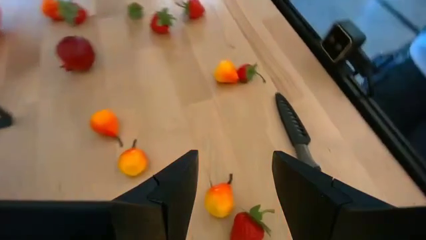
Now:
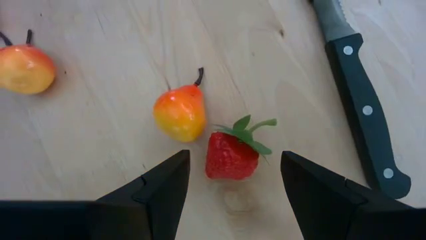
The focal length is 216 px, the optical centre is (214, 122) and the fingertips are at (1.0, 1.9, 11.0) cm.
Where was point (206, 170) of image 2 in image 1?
[231, 238]
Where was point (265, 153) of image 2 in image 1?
[268, 228]
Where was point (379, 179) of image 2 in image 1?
out of view
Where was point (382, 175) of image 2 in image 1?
out of view
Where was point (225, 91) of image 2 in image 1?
[244, 188]
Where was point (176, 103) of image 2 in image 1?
[218, 193]
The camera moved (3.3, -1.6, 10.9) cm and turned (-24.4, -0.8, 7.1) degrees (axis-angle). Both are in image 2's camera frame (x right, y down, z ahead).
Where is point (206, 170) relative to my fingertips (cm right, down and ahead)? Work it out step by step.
In image 1: (231, 238)
Lens distortion: small
With the camera's turn undone = (231, 238) rotated by (24.4, 0.8, -7.1) degrees = (239, 134)
Disparity in y = 134 - 170 = -36 px
Pixels from centre = 134 - 122 = 12 px
Depth = (focal length * move down - pixels from centre * move ahead) / disparity = (216 * (-1.6) - 12 * 10.9) / (-36) = (-345.6 - 130.8) / (-36) = -476.4 / (-36) = 13.2 cm
Right of the camera = (x - centre x) * depth / focal length = (206 - 214) * 13.2 / 216 = -0.5 cm
Down from the camera = (y - centre y) * depth / focal length = (170 - 122) * 13.2 / 216 = 2.9 cm
From the fingertips = (right, down, depth) - fingertips = (-0.5, 2.9, 13.2) - (1.0, 1.9, 11.0) = (-1.5, 1.0, 2.2) cm
Between the fingers? no
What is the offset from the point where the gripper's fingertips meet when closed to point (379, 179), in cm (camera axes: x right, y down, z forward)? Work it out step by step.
In image 1: out of view, so can't triangulate
Estimated depth: about 12.8 cm
Right of the camera = (x - centre x) * depth / focal length = (379 - 214) * 12.8 / 216 = 9.8 cm
Down from the camera = (y - centre y) * depth / focal length = (179 - 122) * 12.8 / 216 = 3.4 cm
From the fingertips = (right, down, depth) - fingertips = (9.8, 3.4, 12.8) - (1.0, 1.9, 11.0) = (8.8, 1.5, 1.8) cm
Between the fingers? no
